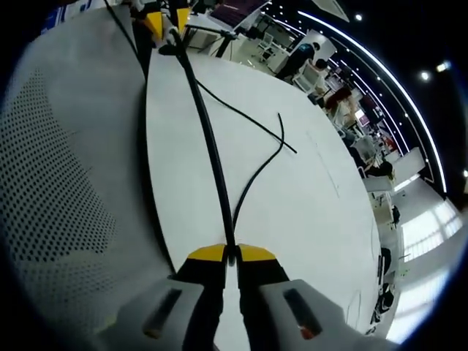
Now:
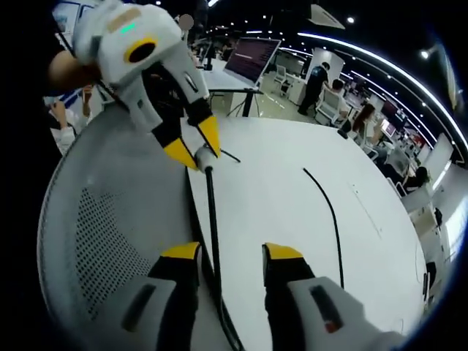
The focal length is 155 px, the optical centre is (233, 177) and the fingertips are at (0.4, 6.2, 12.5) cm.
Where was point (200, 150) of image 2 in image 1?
[169, 31]
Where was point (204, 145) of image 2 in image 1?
[172, 29]
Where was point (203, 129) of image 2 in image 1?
[178, 13]
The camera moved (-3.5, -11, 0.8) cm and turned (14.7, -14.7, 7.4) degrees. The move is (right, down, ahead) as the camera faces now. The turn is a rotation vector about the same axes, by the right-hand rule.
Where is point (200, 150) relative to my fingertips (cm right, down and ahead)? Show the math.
In image 1: (169, 31)
Lens distortion: too large to triangulate
Estimated depth: about 17.0 cm
Right of the camera = (x - centre x) * depth / focal length = (200 - 233) * 17.0 / 155 = -3.6 cm
Down from the camera = (y - centre y) * depth / focal length = (150 - 177) * 17.0 / 155 = -3.0 cm
Offset = (right, down, depth) - fingertips = (-3.6, -3.0, 17.0) - (0.4, 6.2, 12.5) = (-4.0, -9.2, 4.5) cm
Is that point where the fingertips would close? no
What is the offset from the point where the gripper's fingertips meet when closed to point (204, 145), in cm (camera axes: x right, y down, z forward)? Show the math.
In image 1: (172, 29)
Lens distortion: too large to triangulate
Estimated depth: about 17.4 cm
Right of the camera = (x - centre x) * depth / focal length = (204 - 233) * 17.4 / 155 = -3.3 cm
Down from the camera = (y - centre y) * depth / focal length = (145 - 177) * 17.4 / 155 = -3.6 cm
Offset = (right, down, depth) - fingertips = (-3.3, -3.6, 17.4) - (0.4, 6.2, 12.5) = (-3.7, -9.8, 4.9) cm
Is that point where the fingertips would close? no
